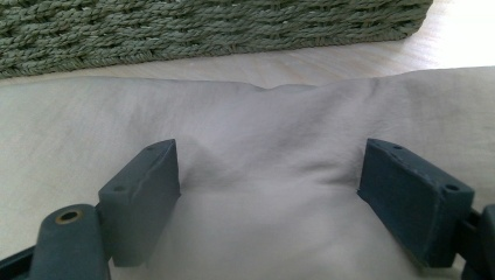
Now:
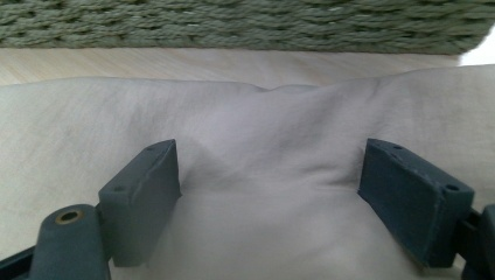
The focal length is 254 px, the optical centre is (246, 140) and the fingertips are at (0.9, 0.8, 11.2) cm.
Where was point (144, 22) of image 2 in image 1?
[140, 31]
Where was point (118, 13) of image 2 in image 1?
[113, 24]
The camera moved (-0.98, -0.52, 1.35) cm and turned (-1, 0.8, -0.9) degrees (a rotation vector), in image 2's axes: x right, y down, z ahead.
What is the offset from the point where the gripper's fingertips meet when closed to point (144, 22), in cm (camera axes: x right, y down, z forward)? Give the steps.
Same point in image 1: (140, 31)
Lens distortion: small
Corrected for the turn = (140, 31) rotated by (1, -0.8, 0.9) degrees = (137, 23)
Shift in x = 137 - 144 = -7 px, too small to triangulate
Estimated depth ≈ 15.0 cm
Right of the camera = (x - centre x) · depth / focal length = (144 - 246) · 15.0 / 254 = -6.0 cm
Down from the camera = (y - centre y) · depth / focal length = (22 - 140) · 15.0 / 254 = -7.0 cm
Offset = (right, down, depth) - fingertips = (-6.0, -7.0, 15.0) - (0.9, 0.8, 11.2) = (-6.9, -7.8, 3.8) cm
Between the fingers? no
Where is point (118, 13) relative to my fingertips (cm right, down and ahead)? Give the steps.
Same point in image 1: (113, 24)
Lens distortion: small
Corrected for the turn = (113, 24) rotated by (1, -0.8, 0.9) degrees = (109, 16)
Shift in x = 109 - 118 = -9 px, too small to triangulate
Estimated depth ≈ 14.7 cm
Right of the camera = (x - centre x) · depth / focal length = (118 - 246) · 14.7 / 254 = -7.4 cm
Down from the camera = (y - centre y) · depth / focal length = (13 - 140) · 14.7 / 254 = -7.3 cm
Offset = (right, down, depth) - fingertips = (-7.4, -7.3, 14.7) - (0.9, 0.8, 11.2) = (-8.3, -8.1, 3.5) cm
Between the fingers? no
